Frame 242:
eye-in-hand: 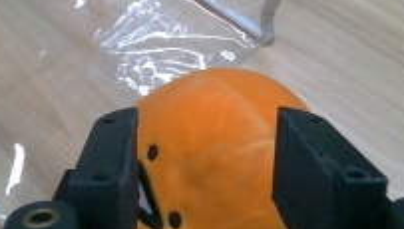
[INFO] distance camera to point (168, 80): 32.5 cm
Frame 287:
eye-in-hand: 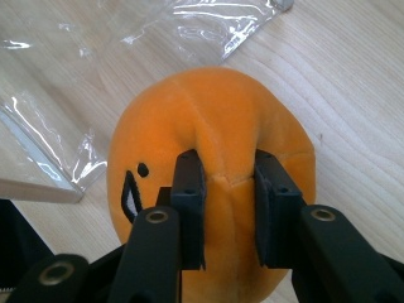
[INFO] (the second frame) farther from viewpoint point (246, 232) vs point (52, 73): point (52, 73)
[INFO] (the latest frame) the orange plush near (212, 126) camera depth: 9.1 cm
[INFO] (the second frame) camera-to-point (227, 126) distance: 9.3 cm
